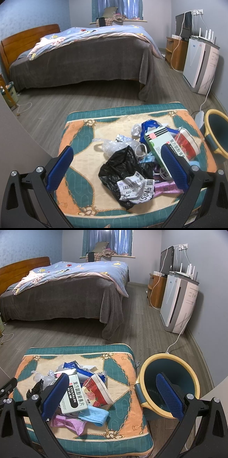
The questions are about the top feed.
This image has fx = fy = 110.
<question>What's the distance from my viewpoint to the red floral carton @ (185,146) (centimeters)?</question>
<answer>25</answer>
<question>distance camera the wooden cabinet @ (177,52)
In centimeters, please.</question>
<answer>119</answer>
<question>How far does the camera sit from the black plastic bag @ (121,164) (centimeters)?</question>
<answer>24</answer>
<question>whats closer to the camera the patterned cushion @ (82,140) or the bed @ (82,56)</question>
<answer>patterned cushion</answer>
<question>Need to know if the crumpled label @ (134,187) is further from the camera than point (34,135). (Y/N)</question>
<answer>N</answer>
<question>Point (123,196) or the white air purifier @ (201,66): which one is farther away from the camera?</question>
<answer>white air purifier @ (201,66)</answer>
